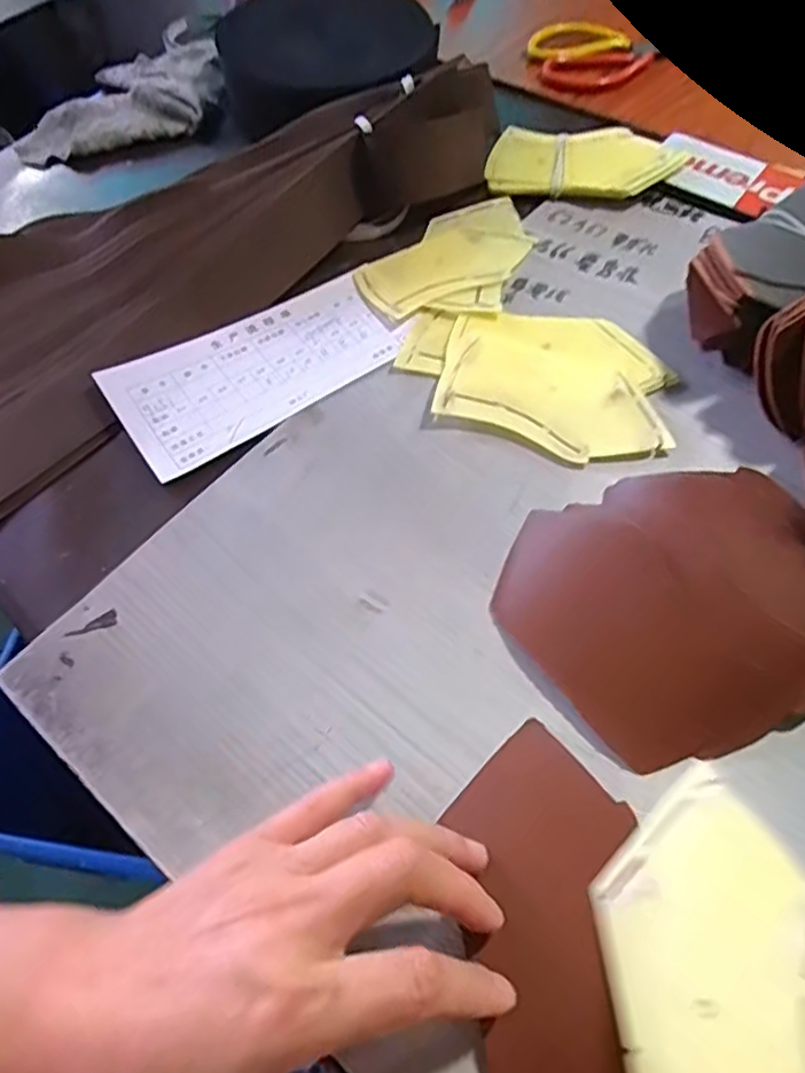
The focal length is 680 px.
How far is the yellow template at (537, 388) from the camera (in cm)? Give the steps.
Edges: (430, 409), (665, 425)
Physical size ~ 14.7 cm
Size in the image = sqrt((665 - 430)**2 + (425 - 409)**2) = 236 px
Distance from the camera = focal length * physical size / size in the image = 680 * 14.7 / 236 = 42.4 cm
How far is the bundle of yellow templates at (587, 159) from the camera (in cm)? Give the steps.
Edges: (485, 162), (688, 162)
Physical size ~ 15.9 cm
Size in the image = 688 - 485 = 203 px
Distance from the camera = focal length * physical size / size in the image = 680 * 15.9 / 203 = 53.3 cm
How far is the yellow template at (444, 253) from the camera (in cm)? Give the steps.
Edges: (371, 308), (521, 220)
Physical size ~ 12.6 cm
Size in the image = sqrt((521 - 371)**2 + (308 - 220)**2) = 174 px
Distance from the camera = focal length * physical size / size in the image = 680 * 12.6 / 174 = 49.2 cm
